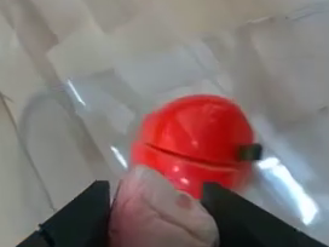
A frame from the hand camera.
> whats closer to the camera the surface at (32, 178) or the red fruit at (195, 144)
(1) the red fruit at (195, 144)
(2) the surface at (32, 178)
(1)
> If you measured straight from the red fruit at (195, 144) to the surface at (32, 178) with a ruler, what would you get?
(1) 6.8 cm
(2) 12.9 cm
(2)
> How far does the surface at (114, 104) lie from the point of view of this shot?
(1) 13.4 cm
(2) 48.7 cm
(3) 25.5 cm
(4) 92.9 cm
(3)
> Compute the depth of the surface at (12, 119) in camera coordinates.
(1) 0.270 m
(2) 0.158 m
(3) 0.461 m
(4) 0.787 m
(1)
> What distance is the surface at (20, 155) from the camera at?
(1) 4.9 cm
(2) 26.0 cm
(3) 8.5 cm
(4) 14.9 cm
(2)
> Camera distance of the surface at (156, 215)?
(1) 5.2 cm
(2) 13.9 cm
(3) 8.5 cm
(3)
